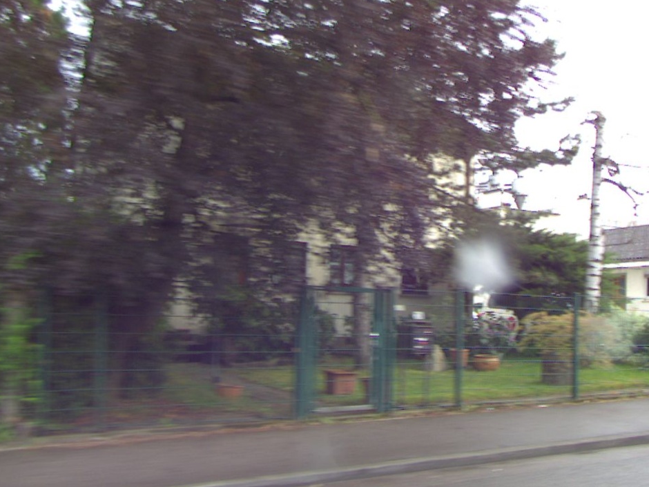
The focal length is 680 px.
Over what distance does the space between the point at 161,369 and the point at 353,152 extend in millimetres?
3961

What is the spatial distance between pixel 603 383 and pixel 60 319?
29.7 feet

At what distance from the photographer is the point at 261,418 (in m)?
8.32

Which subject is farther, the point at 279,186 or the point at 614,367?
the point at 614,367

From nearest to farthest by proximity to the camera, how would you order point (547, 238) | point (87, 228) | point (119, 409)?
point (87, 228)
point (119, 409)
point (547, 238)

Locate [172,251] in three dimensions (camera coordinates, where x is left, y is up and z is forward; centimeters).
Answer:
(167, -9, 756)

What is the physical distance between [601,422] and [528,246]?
8531mm

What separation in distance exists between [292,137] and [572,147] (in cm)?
839

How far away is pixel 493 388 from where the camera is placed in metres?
10.9

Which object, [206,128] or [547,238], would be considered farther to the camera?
[547,238]

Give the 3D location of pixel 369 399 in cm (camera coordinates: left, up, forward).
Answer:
(-63, -208, 928)

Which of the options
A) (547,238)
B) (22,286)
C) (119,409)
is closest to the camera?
(22,286)

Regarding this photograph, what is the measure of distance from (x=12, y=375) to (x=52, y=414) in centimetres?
92

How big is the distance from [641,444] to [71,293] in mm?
6955

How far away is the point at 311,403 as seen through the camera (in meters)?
8.78

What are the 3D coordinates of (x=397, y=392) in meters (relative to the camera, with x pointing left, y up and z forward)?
(-1.07, -2.11, 9.83)

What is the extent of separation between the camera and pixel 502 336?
641 inches

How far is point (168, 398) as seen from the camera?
343 inches

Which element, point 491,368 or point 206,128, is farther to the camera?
point 491,368

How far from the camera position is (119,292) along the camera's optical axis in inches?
354

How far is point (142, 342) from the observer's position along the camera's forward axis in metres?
9.18

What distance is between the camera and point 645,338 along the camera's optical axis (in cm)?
1459

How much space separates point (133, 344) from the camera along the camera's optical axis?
9299 mm
